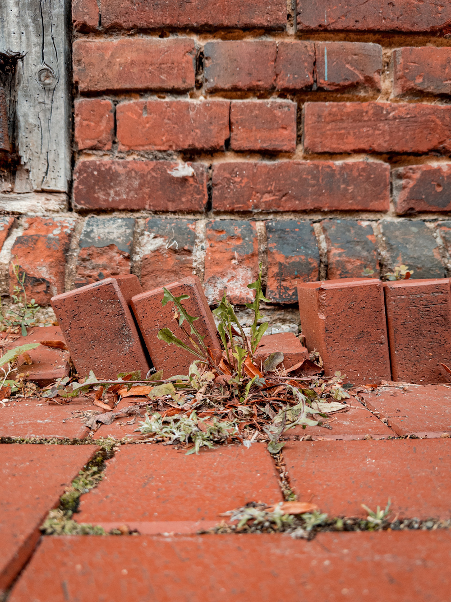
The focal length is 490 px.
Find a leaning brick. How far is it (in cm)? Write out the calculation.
Location: (347, 327)
Edge pixels: (323, 282), (376, 383)
Apparent span = √((376 - 323)² + (383 - 282)²) = 114 px
Real span ≈ 13.0 cm
Depth = focal length × real span / apparent span = 490 × 13.0 / 114 = 55.9 cm
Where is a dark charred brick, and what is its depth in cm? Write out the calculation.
Location: (291, 258)
Edge pixels: (285, 301), (296, 221)
Apparent span = √((296 - 285)² + (301 - 221)²) = 81 px
Real span ≈ 11.1 cm
Depth = focal length × real span / apparent span = 490 × 11.1 / 81 = 67.1 cm
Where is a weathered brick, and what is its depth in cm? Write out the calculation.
Location: (301, 186)
Edge pixels: (213, 186), (389, 186)
Apparent span = 389 - 213 = 176 px
Real span ≈ 24.7 cm
Depth = focal length × real span / apparent span = 490 × 24.7 / 176 = 68.8 cm
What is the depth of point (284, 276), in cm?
66.4
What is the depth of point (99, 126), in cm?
69.0
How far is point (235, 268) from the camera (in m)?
0.667
